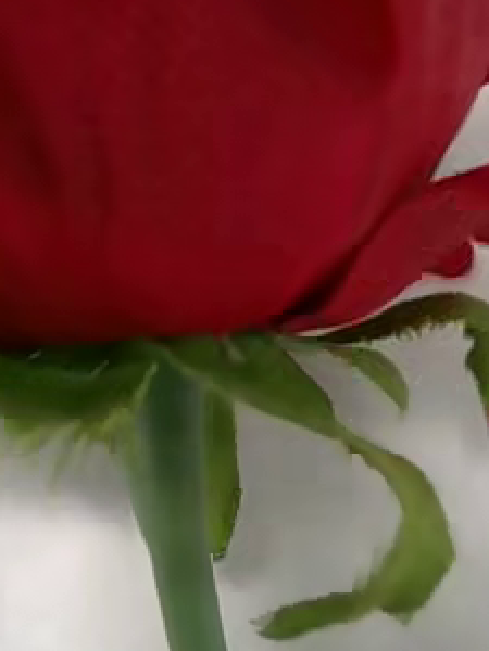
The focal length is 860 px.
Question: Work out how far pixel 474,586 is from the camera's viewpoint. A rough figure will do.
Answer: 112 millimeters from the camera.

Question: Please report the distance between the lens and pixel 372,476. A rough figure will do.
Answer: I'd say 112 millimeters.

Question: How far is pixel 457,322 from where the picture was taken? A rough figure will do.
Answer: Roughly 110 millimeters.

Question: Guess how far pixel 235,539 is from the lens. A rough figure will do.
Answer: Looks like 113 millimeters.

